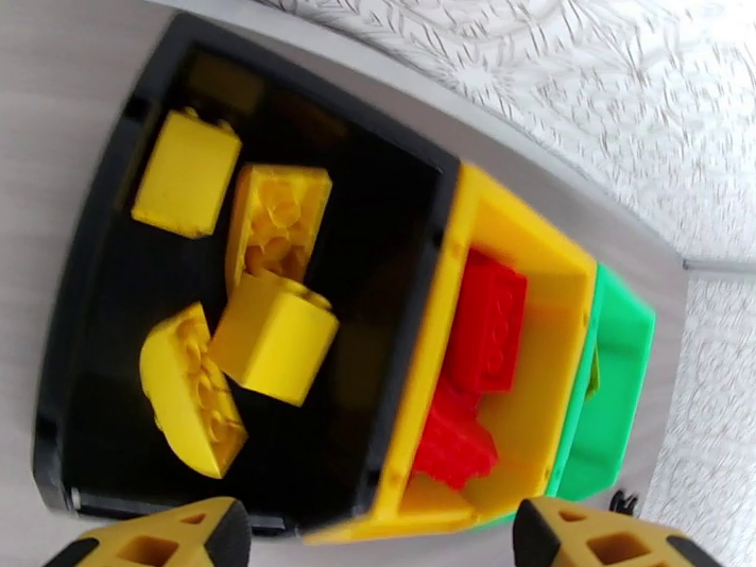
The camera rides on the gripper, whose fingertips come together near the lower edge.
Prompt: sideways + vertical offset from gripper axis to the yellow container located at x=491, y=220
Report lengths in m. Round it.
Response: right 0.05 m; up 0.03 m

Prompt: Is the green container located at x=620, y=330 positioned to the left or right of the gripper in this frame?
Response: right

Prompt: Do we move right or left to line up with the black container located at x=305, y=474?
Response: left

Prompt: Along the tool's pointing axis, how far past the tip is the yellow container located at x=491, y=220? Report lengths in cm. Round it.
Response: 13 cm

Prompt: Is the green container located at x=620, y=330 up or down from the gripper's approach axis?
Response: down

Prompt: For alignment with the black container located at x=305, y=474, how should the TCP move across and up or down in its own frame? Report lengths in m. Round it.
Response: left 0.03 m; down 0.06 m

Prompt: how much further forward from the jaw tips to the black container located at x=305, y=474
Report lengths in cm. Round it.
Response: 7 cm

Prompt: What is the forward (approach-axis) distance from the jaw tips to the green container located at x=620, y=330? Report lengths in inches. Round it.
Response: 8 in

